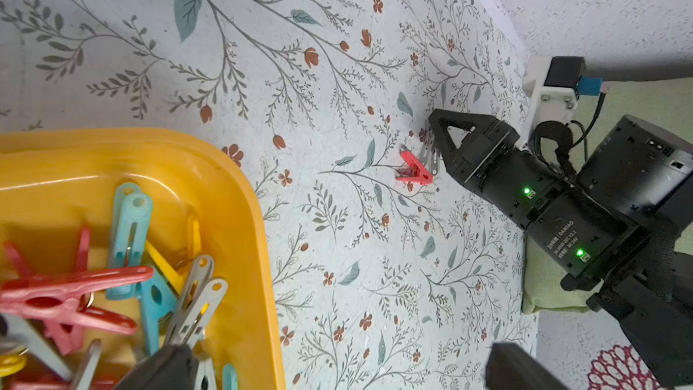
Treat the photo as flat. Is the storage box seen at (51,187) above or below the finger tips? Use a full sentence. In the photo, the storage box seen at (51,187) is above the finger tips.
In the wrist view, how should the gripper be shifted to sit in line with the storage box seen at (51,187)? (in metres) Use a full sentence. Centering the claw on the storage box seen at (51,187) means moving it 0.143m left and 0.011m up.
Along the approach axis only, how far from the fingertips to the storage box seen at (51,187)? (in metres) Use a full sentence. The along-axis distance from the fingertips to the storage box seen at (51,187) works out to 0.078m.
